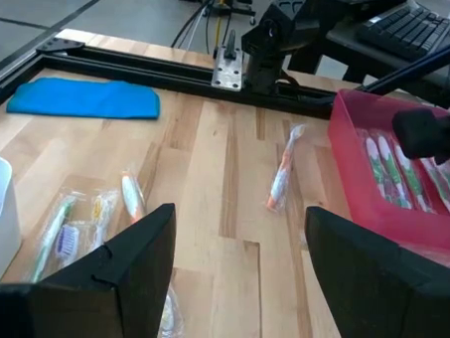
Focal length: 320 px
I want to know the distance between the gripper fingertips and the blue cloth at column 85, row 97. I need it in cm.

43.0 centimetres

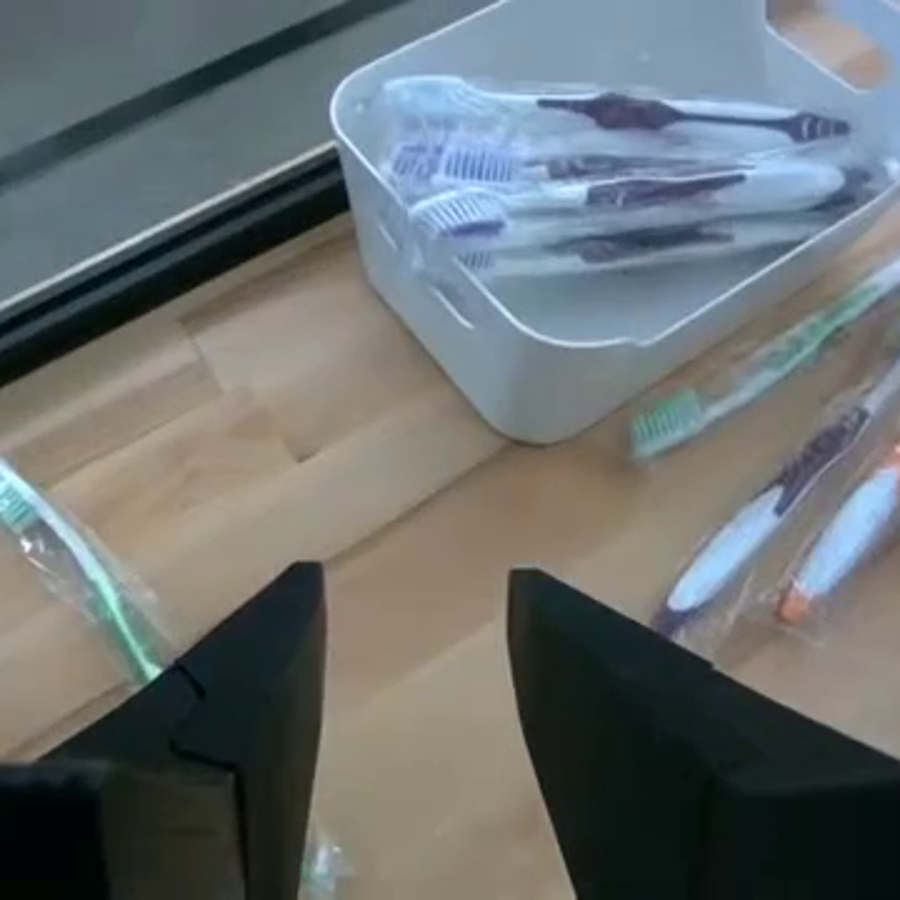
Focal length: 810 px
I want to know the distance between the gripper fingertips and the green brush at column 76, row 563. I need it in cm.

21.2 centimetres

